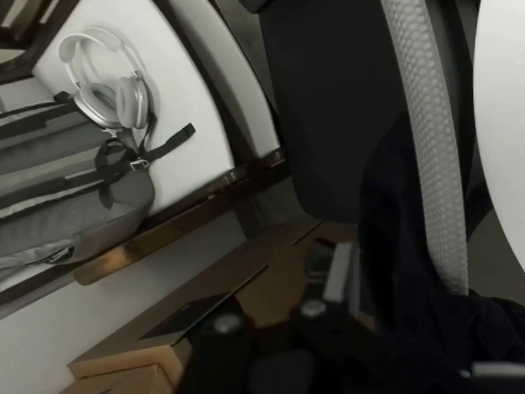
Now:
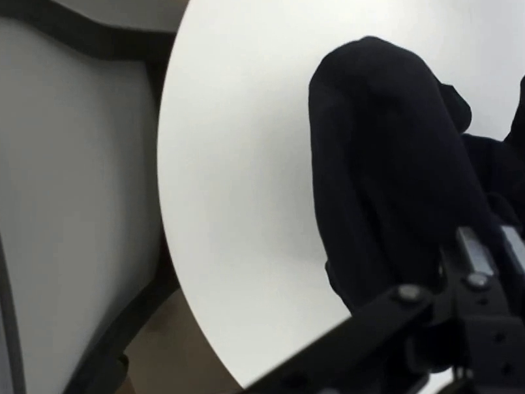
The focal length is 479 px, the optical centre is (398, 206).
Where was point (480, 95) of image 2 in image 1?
out of view
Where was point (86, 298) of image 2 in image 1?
hidden
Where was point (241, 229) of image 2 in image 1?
out of view
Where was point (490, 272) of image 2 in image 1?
on the gripper
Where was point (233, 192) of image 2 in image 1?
out of view
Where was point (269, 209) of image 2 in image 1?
out of view
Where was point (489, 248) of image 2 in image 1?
on the gripper
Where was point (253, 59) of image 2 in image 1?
out of view
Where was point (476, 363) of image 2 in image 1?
on the gripper
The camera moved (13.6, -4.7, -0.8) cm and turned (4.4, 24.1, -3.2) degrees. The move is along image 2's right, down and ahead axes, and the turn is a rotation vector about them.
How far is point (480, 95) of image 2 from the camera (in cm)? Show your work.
In image 1: out of view, so can't triangulate
Estimated depth ≈ 54.2 cm
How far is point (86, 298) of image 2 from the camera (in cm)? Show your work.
In image 1: hidden, so can't triangulate
Estimated depth ≈ 50.6 cm
